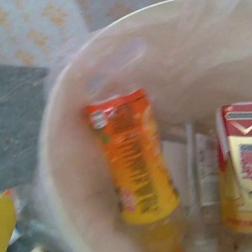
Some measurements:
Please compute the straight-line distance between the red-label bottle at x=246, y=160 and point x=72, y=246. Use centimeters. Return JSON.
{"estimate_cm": 19.8}

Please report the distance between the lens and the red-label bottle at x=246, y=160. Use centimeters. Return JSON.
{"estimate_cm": 26.1}

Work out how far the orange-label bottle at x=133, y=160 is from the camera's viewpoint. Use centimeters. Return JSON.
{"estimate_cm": 23.0}

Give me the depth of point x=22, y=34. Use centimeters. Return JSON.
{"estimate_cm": 58.4}

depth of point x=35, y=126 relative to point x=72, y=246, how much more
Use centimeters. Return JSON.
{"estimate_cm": 43.1}

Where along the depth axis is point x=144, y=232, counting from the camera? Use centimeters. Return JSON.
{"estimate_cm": 24.4}

